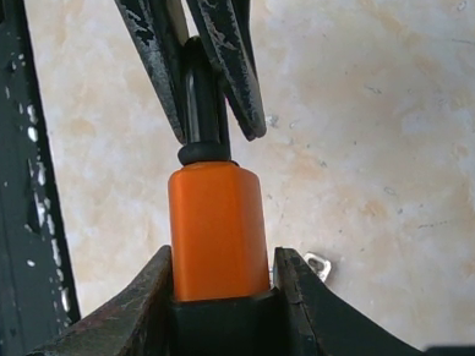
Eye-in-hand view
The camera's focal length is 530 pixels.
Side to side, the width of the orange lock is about 2cm.
